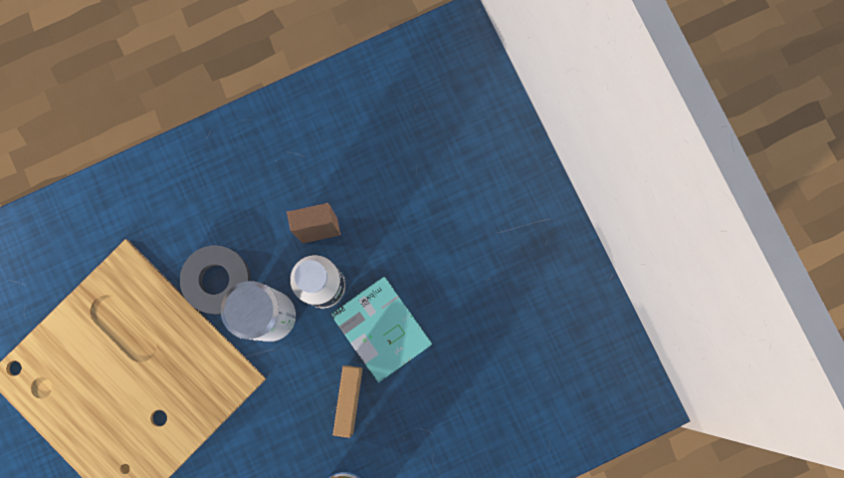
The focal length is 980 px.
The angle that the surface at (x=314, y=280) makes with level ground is 0 deg.
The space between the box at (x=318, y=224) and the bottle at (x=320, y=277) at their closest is 1.0 in.
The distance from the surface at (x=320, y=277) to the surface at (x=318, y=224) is 2.2 in.
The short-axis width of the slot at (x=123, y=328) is 1.3 in.
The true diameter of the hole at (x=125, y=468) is 0.4 in.
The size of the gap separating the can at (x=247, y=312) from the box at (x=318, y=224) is 2.2 in.
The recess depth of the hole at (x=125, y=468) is 0.2 in.
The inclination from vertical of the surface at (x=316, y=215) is 90 deg.
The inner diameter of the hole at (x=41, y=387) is 0.9 in.
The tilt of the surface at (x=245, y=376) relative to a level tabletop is 0 deg.
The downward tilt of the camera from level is 83 deg.
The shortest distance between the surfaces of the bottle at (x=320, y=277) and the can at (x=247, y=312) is 0.5 in.
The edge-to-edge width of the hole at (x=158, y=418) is 0.7 in.
